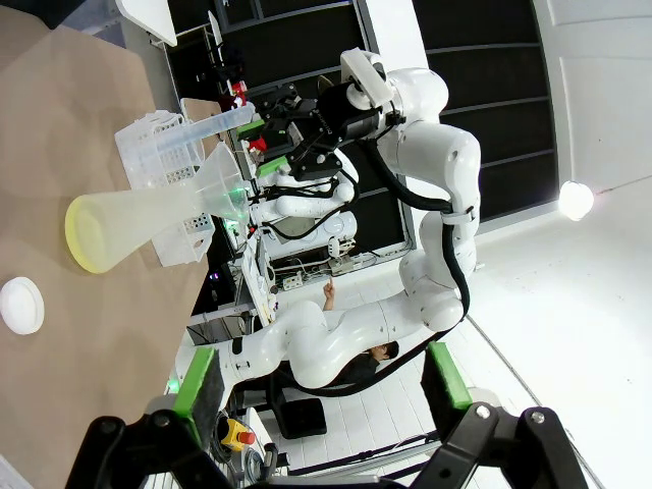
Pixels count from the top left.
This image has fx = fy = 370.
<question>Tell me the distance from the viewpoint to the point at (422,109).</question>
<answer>1.7 feet.</answer>
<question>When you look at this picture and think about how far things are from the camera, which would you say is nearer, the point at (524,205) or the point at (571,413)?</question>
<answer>The point at (571,413) is the nearer one.</answer>
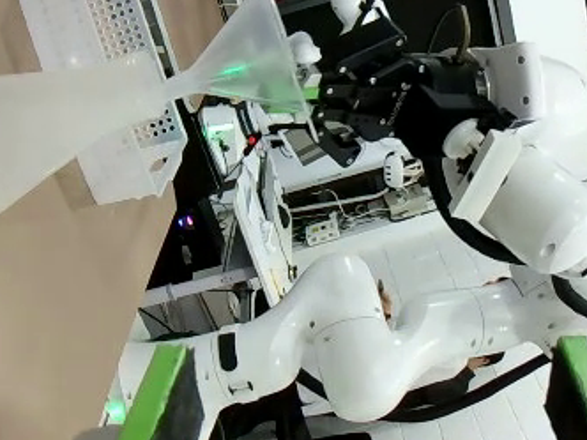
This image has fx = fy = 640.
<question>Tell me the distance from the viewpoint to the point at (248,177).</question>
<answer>7.3 feet.</answer>
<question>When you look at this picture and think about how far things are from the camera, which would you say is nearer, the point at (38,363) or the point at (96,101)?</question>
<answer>The point at (96,101) is the nearer one.</answer>
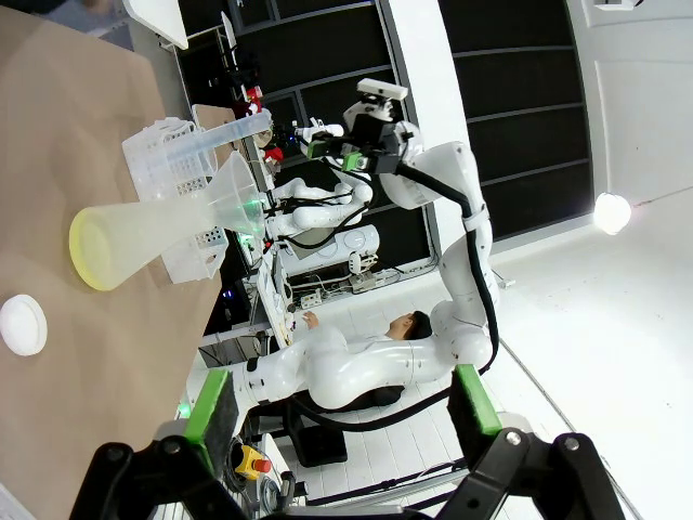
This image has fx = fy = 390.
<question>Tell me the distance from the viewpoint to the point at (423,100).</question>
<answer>12.9 feet.</answer>
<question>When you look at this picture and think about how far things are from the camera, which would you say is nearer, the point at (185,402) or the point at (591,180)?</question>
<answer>The point at (185,402) is the nearer one.</answer>
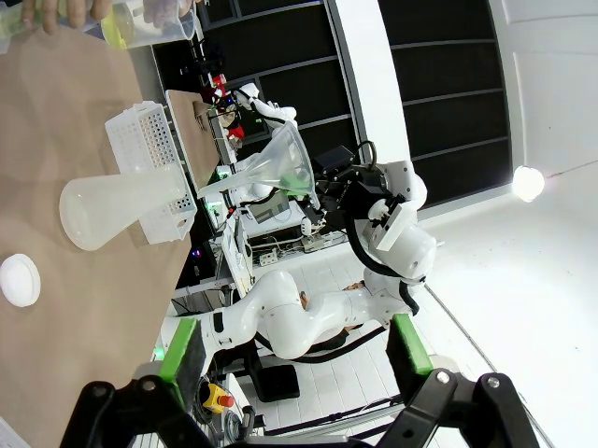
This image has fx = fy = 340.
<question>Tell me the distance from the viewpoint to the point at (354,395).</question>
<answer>8.5 feet.</answer>
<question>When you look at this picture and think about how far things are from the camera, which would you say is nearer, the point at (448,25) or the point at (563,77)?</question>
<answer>The point at (563,77) is the nearer one.</answer>
